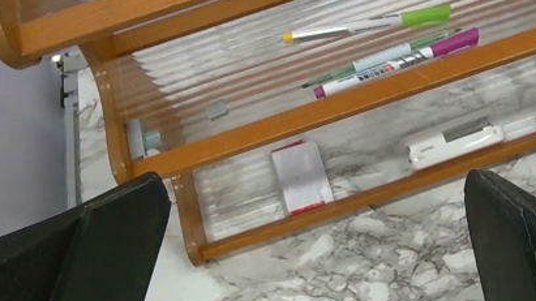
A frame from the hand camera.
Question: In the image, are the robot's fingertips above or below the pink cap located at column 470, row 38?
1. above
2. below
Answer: 2

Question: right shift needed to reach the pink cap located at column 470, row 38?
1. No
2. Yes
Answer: 2

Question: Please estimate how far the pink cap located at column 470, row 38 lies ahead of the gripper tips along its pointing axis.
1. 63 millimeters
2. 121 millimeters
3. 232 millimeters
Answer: 3

